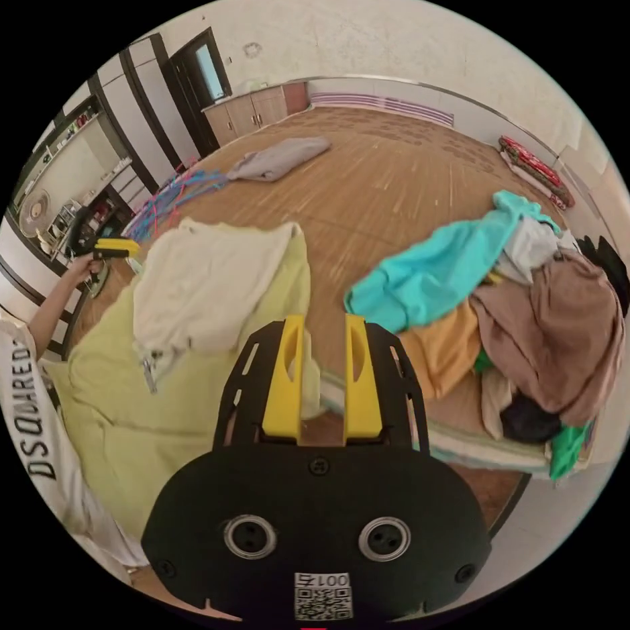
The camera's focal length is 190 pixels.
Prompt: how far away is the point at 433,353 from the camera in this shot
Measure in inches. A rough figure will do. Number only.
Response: 9

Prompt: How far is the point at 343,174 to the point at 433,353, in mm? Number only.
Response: 591

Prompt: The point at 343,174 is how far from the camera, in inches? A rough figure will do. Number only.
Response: 20

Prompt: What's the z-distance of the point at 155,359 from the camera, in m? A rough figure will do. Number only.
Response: 0.30

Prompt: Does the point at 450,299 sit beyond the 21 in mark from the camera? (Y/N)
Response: N

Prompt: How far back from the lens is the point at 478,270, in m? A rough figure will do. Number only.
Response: 0.25

